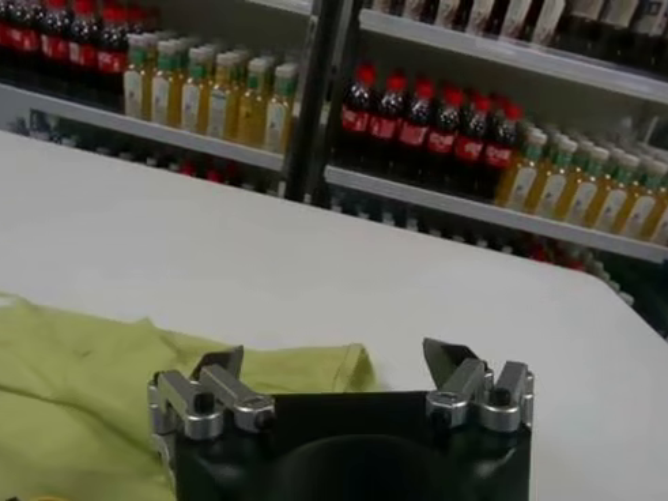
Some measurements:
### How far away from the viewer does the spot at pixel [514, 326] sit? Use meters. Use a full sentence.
From the lens, the spot at pixel [514, 326] is about 0.473 meters away.

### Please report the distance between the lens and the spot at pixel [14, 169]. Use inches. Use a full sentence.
The spot at pixel [14, 169] is at a depth of 21.1 inches.

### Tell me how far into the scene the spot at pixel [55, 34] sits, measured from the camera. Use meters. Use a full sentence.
Along the camera's viewing axis, the spot at pixel [55, 34] is 1.079 meters out.

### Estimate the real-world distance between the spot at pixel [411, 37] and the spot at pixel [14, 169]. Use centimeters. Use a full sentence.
The vector from the spot at pixel [411, 37] to the spot at pixel [14, 169] has a length of 83.8 centimeters.

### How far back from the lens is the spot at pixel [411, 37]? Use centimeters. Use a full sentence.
The spot at pixel [411, 37] lies at roughly 102.6 centimeters from the camera.

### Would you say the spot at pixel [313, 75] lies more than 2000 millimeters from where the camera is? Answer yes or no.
No

